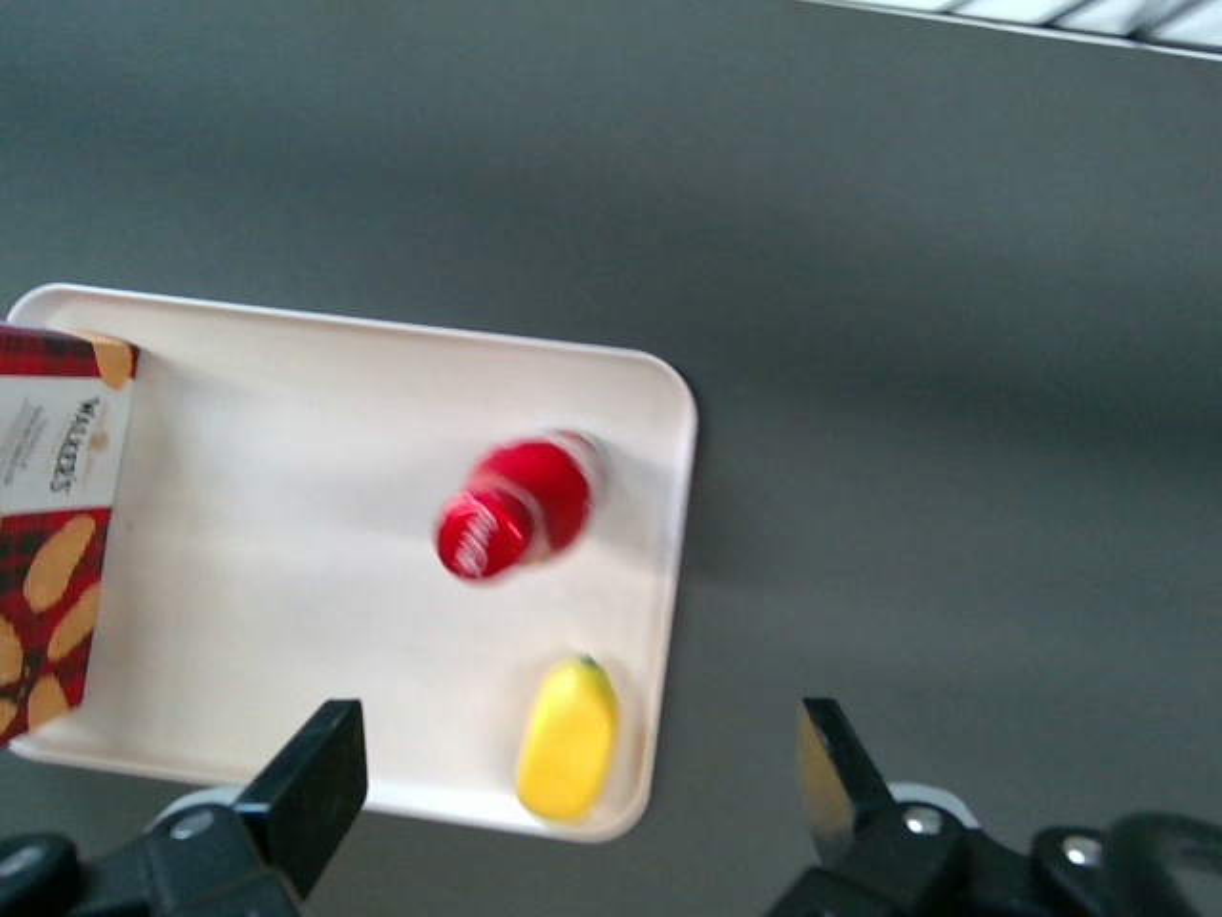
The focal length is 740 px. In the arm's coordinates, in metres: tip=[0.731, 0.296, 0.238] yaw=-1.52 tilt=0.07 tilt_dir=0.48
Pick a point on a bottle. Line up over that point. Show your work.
Bottle: pixel (524, 505)
Spot straight below the gripper: (619, 529)
Offset right in the image ≈ -0.024 m
Offset up in the image ≈ 0.033 m
Image right, in the arm's axes = (cos(yaw), sin(yaw)) = (cos(-1.52), sin(-1.52)) = (0.051, -0.999)
Image up, in the arm's axes = (-sin(yaw), cos(yaw)) = (0.999, 0.051)
Move = offset right × image right + offset up × image up = -0.024 × (0.051, -0.999) + 0.033 × (0.999, 0.051) = (0.032, 0.026) m
New position = tip + move = (0.731, 0.296) + (0.032, 0.026) = (0.763, 0.322) m
Distance to move = √(0.032² + 0.026²) = 0.041 m
Lined up before the move (within 0.02 m)? 0.041 ≥ 0.02, so no
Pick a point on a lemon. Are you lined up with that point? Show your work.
Lemon: pixel (575, 715)
Spot straight below the gripper: (619, 529)
Offset right in the image ≈ -0.023 m
Offset up in the image ≈ -0.090 m
Image right, in the arm's axes = (cos(yaw), sin(yaw)) = (cos(-1.52), sin(-1.52)) = (0.051, -0.999)
Image up, in the arm's axes = (-sin(yaw), cos(yaw)) = (0.999, 0.051)
Move = offset right × image right + offset up × image up = -0.023 × (0.051, -0.999) + (-0.090) × (0.999, 0.051) = (-0.091, 0.018) m
New position = tip + move = (0.731, 0.296) + (-0.091, 0.018) = (0.640, 0.314) m
Distance to move = √((-0.091)² + 0.018²) = 0.093 m
Lined up (within 0.02 m)? 0.093 ≥ 0.02, so no
